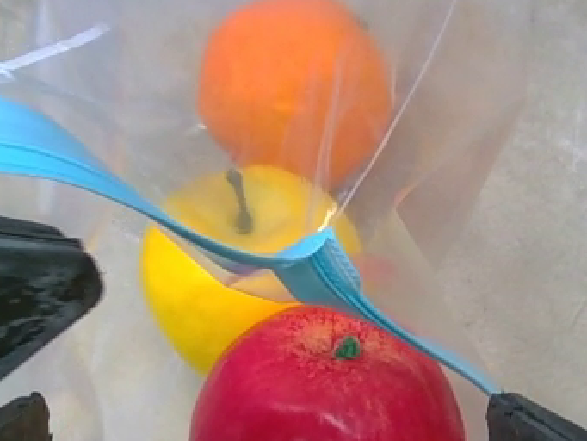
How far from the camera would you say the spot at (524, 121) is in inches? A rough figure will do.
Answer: Around 12 inches
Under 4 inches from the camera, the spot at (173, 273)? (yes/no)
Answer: No
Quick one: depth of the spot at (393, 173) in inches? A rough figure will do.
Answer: Around 12 inches
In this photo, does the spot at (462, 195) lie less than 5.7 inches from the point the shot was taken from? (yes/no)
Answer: No
